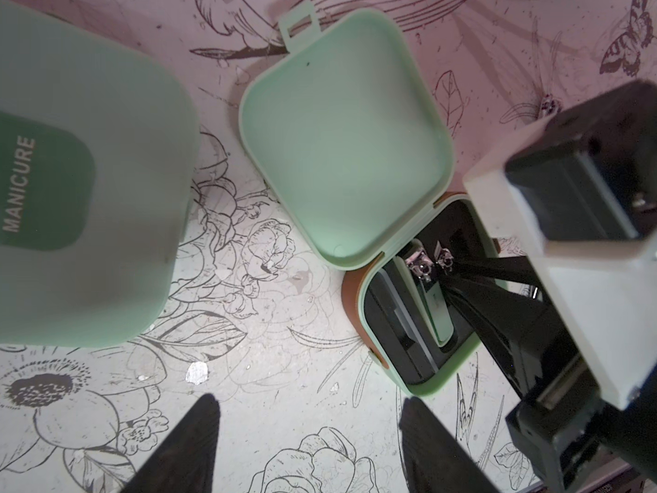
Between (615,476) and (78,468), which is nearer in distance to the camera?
(78,468)

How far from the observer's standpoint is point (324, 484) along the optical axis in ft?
0.71

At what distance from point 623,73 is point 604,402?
29.3 centimetres

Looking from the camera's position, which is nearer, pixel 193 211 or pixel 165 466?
pixel 165 466

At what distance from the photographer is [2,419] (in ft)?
0.43

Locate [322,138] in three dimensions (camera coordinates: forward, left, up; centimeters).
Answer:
(17.0, 0.4, 5.6)

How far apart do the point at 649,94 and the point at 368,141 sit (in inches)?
4.63

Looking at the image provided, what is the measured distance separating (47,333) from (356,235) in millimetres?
148

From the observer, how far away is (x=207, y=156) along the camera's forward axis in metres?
0.15

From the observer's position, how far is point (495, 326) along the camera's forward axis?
0.517ft

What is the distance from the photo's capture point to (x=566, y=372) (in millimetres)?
130

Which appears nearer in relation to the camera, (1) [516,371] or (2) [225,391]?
(1) [516,371]

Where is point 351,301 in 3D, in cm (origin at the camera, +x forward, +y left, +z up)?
(18.9, -1.3, -3.1)

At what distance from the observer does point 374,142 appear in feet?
0.61

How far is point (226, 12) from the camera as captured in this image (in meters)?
0.14

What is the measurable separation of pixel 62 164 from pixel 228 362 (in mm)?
116

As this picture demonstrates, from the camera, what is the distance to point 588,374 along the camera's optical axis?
0.408 feet

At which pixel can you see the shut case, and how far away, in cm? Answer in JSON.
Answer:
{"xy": [27, 181], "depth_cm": 9.9}
